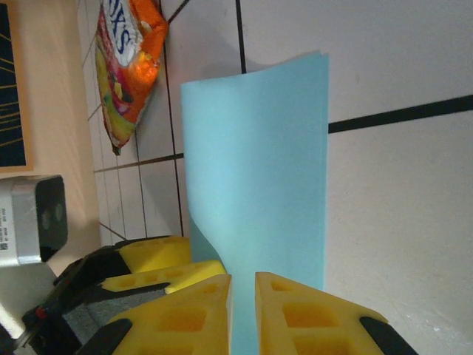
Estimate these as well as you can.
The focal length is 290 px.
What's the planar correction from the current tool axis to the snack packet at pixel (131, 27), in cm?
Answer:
The gripper should go 8.1 centimeters left and 7.8 centimeters up.
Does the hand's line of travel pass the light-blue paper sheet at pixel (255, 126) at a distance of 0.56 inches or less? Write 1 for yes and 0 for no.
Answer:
0
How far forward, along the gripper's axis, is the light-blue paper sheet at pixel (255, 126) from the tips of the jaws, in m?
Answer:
Something like 0.075 meters.
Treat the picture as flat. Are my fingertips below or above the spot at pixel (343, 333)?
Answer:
The fingertips appear above the spot at pixel (343, 333) in the picture.
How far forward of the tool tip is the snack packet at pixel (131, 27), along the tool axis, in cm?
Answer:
17.8 centimeters forward.
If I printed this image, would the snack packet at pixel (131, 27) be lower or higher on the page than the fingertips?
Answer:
In the image, the snack packet at pixel (131, 27) appears higher than the fingertips.
